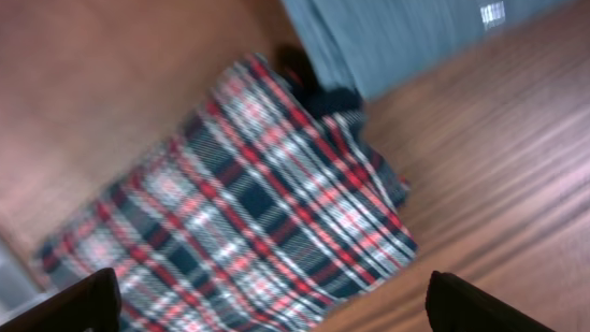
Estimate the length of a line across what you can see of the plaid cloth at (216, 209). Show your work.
True span ≈ 16.2 cm
Edge pixels: (156, 146), (321, 320)
Apparent span = √((321 - 156)² + (320 - 146)²) = 240 px
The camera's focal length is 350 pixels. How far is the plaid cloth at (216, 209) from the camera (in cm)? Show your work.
Distance = focal length × true span / apparent span = 350 × 16.2 / 240 = 23.6 cm
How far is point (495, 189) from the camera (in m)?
0.244
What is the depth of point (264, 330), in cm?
24.2
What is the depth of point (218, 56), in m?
0.247
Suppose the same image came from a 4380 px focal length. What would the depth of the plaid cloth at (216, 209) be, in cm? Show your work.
Distance = focal length × true span / apparent span = 4380 × 16.2 / 240 = 295.6 cm
